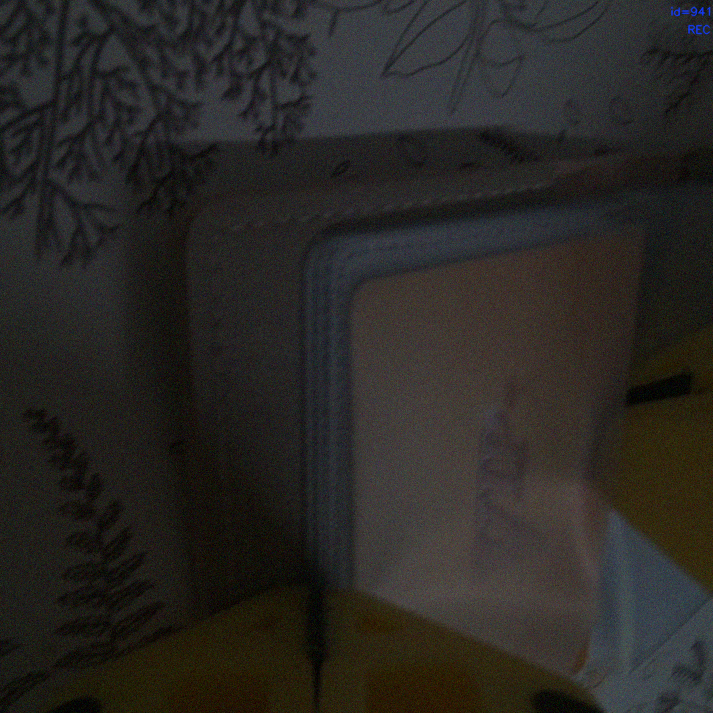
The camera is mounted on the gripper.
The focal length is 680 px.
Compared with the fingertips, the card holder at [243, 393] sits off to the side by 9 mm left.
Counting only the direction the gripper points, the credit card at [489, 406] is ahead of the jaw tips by 17 mm.
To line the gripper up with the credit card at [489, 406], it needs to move 25 mm right.
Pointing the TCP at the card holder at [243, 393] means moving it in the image up.
